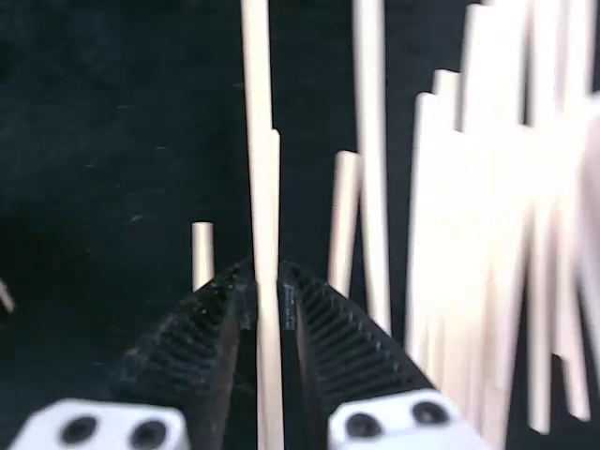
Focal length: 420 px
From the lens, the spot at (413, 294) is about 16.8 cm away.
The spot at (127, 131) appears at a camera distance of 15.2 cm.
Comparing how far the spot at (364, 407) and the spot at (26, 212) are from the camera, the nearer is the spot at (364, 407).
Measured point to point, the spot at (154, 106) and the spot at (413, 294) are 12.1 cm apart.
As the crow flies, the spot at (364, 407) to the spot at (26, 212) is 14.2 cm.
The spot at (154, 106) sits 15.2 cm from the camera.
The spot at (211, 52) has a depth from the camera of 15.1 cm.
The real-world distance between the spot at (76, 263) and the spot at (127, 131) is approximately 5.3 cm.
